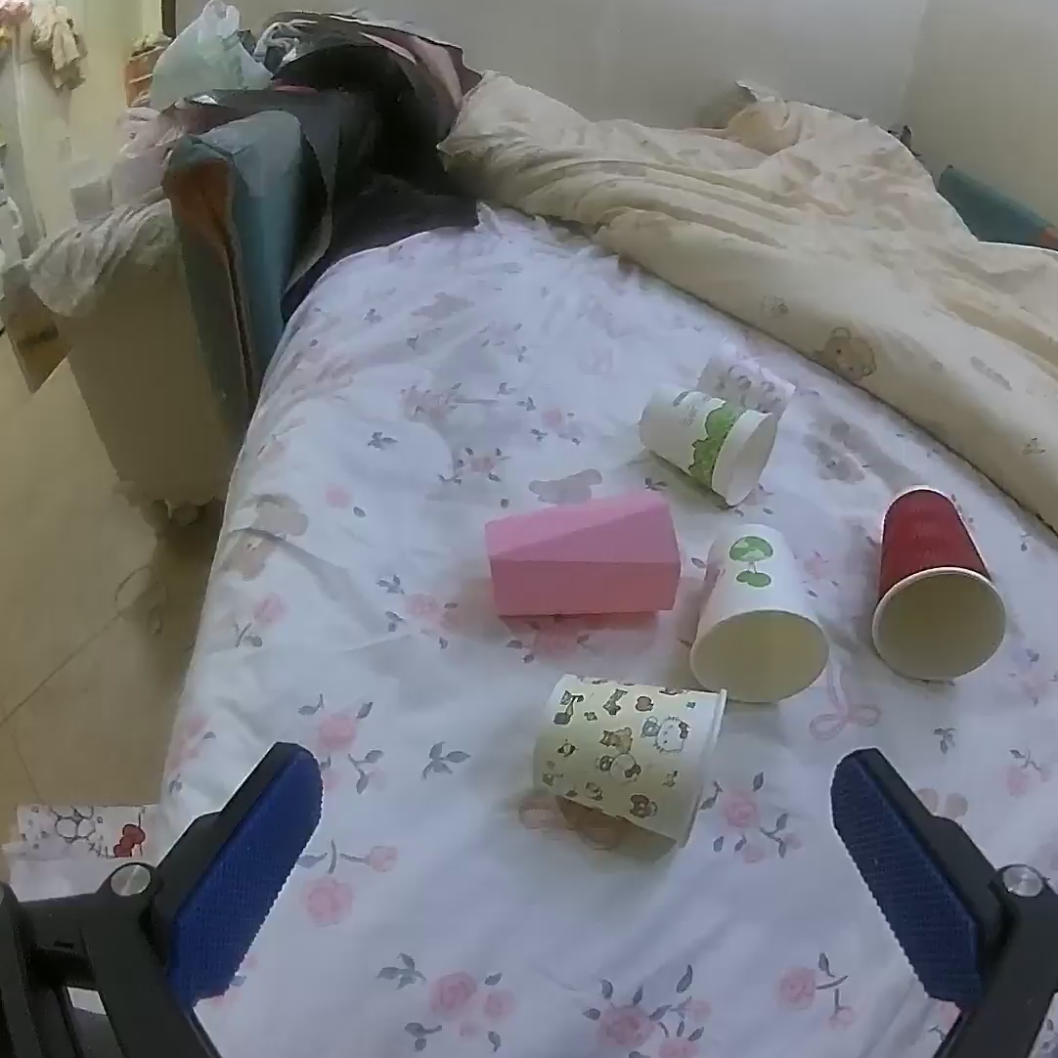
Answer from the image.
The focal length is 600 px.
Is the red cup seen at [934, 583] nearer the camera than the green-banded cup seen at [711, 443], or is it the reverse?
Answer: The red cup.
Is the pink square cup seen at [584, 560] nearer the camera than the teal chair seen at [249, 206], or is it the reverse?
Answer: The pink square cup.
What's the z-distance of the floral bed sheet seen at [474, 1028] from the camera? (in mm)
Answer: Approx. 182 millimeters.
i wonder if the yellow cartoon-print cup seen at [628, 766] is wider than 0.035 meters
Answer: Yes.
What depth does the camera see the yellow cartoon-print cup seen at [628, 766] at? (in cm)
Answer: Approx. 22.5 centimeters.
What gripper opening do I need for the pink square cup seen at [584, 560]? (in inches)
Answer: Approx. 2.3 inches.
